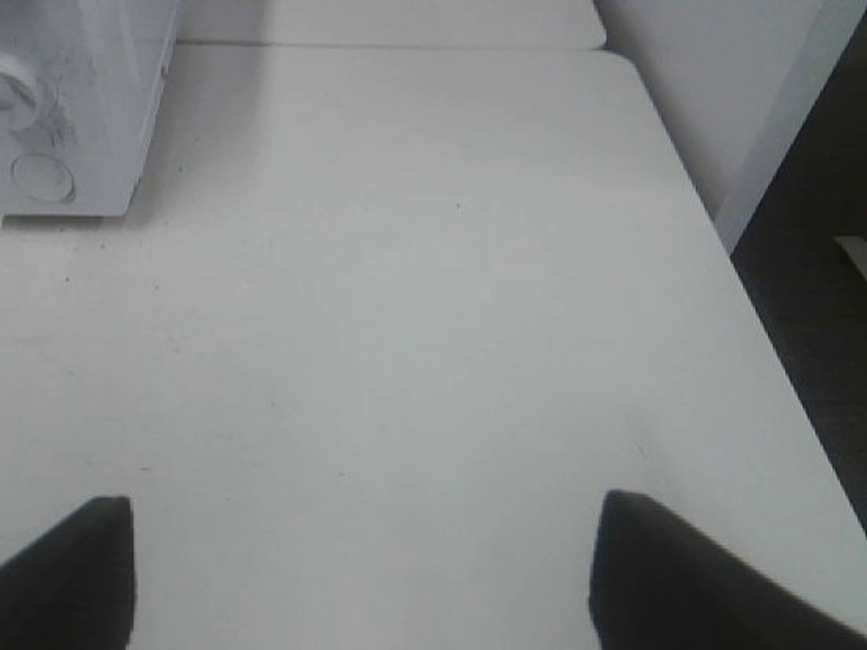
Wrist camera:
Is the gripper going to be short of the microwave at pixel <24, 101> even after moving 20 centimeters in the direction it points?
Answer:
yes
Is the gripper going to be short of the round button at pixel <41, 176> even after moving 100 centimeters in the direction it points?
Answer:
no
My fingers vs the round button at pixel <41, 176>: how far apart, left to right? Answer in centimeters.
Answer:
My estimate is 18.9 centimeters left.
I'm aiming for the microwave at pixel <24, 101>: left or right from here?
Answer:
Left, judging by the image.
